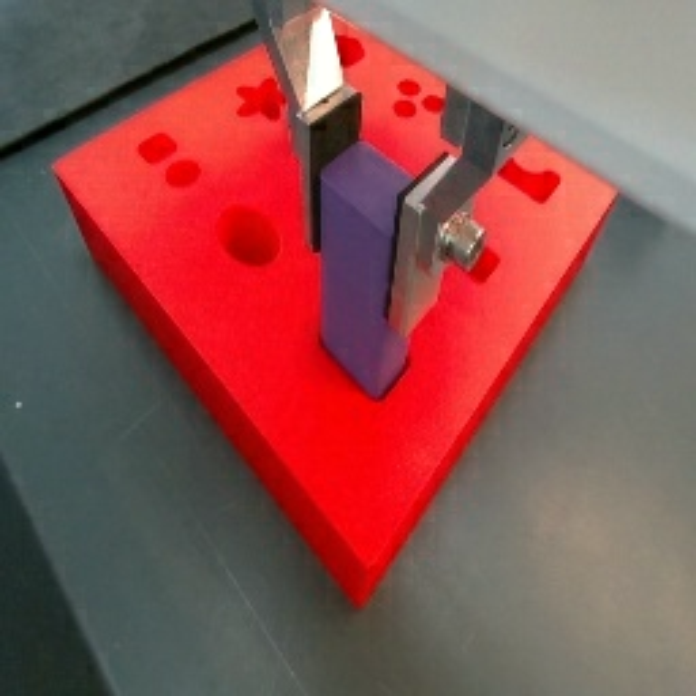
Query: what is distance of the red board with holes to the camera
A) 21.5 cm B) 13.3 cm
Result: A
